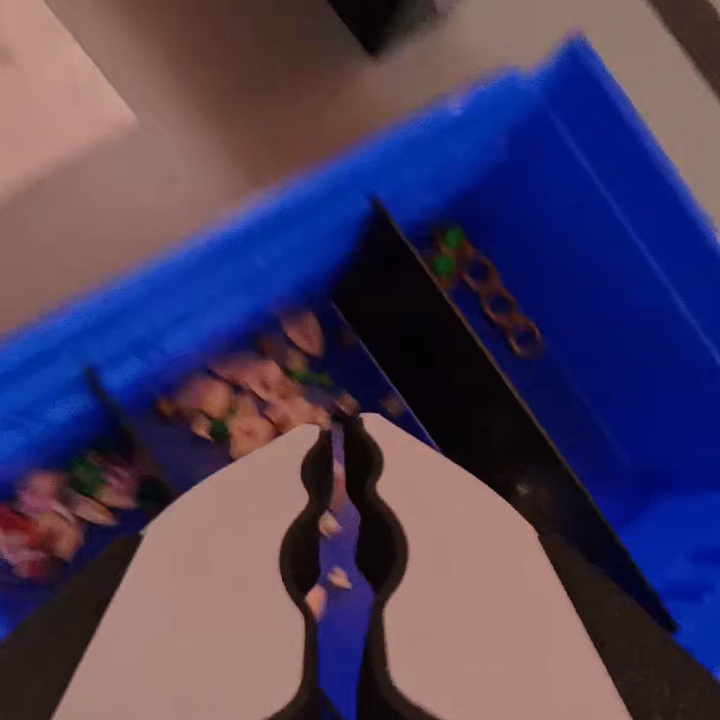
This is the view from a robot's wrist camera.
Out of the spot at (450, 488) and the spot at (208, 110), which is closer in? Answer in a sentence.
The spot at (450, 488) is in front.
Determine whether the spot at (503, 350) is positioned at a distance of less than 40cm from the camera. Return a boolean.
True
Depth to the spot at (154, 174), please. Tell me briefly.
Looks like 30.3cm.
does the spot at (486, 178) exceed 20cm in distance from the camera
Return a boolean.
True
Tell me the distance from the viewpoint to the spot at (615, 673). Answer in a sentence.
That's 6.9cm.
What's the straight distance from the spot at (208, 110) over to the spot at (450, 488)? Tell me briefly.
26.8cm
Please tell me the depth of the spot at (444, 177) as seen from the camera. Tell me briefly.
28.2cm.
